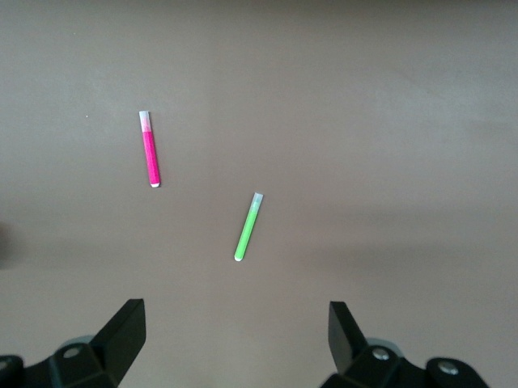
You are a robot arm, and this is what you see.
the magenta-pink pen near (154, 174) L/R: left
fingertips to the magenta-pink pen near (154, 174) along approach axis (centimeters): 40.1
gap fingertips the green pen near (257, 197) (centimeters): 40.9
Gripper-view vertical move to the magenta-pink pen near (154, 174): up
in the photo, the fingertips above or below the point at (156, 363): above
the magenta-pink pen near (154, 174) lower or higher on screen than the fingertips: higher
